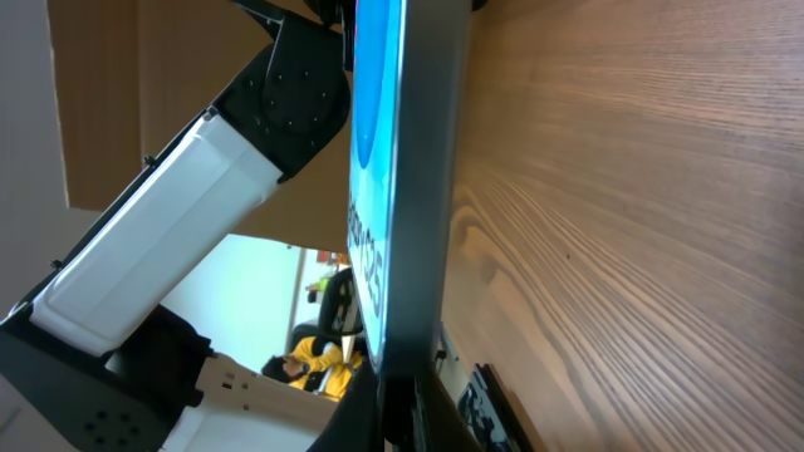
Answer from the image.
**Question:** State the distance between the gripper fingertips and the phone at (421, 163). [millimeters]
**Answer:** 64 mm

